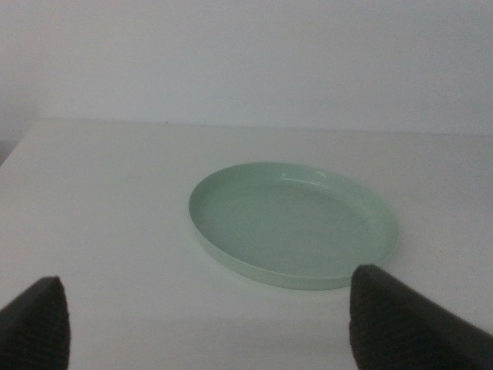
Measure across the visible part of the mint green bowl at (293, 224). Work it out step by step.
Real size ≈ 18.1 cm
Opposite edges: (189, 208), (396, 243)
Size in the image = sqrt((396 - 189)^2 + (243 - 208)^2) = 210 px
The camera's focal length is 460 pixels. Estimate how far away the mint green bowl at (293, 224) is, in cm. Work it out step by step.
Depth = focal length * real size / size in the image = 460 * 18.1 / 210 = 39.6 cm
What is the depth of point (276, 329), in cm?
31.8
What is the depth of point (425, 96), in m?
0.61
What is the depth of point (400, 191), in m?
0.49
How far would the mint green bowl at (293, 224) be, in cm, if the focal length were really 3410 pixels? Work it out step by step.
Depth = focal length * real size / size in the image = 3410 * 18.1 / 210 = 293.9 cm
